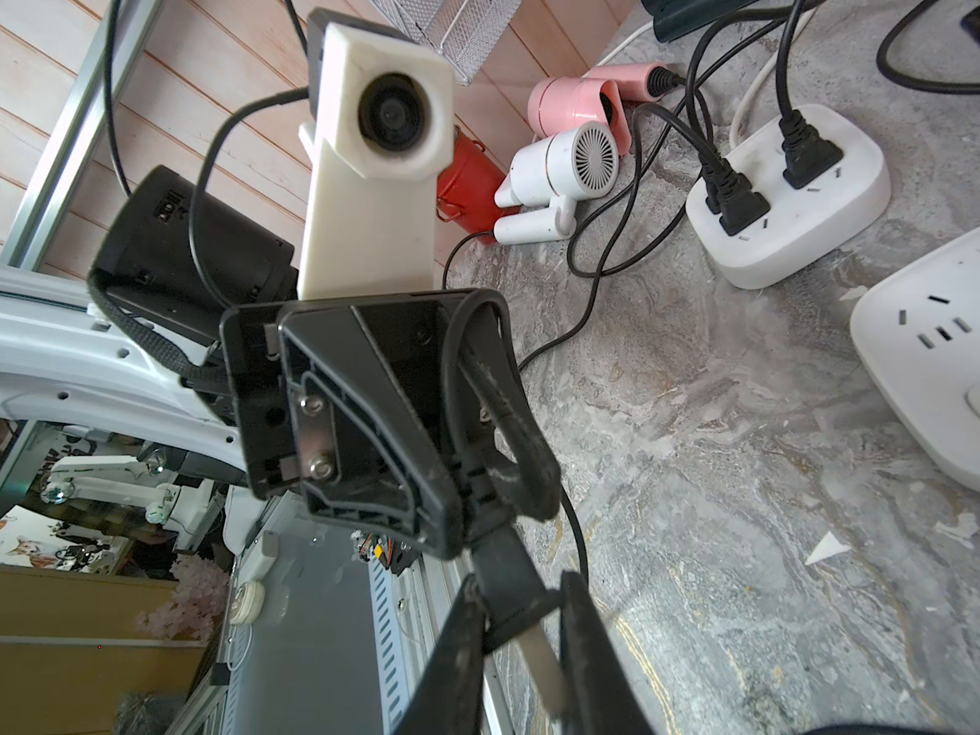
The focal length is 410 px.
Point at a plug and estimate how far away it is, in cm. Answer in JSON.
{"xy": [813, 154], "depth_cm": 23.8}
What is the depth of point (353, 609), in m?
0.467
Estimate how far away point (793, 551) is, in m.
0.206
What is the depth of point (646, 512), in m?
0.269
